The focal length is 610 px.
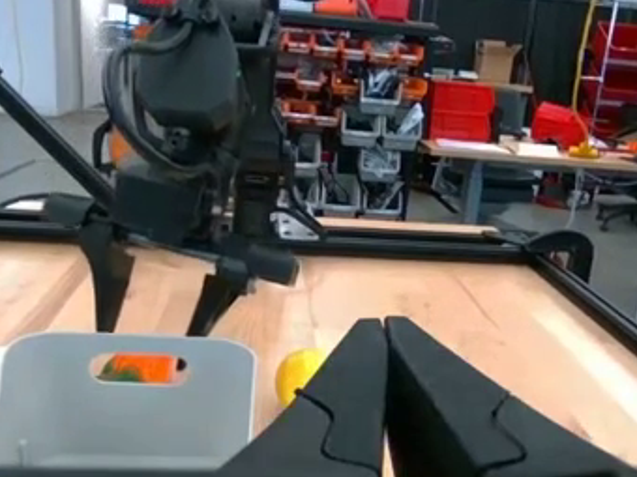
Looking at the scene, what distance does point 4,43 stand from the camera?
4809 mm

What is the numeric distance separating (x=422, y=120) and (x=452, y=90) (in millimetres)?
180

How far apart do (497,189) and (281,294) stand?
3160 millimetres

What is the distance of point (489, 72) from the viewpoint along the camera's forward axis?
390.3 centimetres

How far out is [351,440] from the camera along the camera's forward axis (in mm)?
62

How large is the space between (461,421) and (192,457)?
1.101 feet

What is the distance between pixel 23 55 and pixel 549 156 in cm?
424.0

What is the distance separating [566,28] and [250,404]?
4.480m

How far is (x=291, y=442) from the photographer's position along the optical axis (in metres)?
0.061

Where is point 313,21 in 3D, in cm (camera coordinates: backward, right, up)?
(-230.2, -1.8, 82.3)

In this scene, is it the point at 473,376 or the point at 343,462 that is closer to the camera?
the point at 343,462

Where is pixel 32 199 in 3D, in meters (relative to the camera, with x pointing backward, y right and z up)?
(-0.860, -0.405, 0.056)

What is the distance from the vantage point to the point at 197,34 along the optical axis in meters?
0.366

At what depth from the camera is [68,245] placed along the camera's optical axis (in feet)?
2.383

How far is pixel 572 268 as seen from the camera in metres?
0.802

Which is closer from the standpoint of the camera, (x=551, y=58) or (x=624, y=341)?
(x=624, y=341)

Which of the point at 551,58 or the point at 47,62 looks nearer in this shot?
the point at 551,58

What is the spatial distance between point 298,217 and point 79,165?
27.0 centimetres

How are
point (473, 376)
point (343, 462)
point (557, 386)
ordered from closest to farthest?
point (343, 462) < point (473, 376) < point (557, 386)

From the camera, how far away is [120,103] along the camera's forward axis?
364 mm

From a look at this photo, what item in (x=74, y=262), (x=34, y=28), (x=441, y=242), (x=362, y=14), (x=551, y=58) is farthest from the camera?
(x=34, y=28)

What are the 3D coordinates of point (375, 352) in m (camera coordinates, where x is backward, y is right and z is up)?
(-0.087, 0.008, -0.016)

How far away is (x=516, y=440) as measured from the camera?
6.2 cm
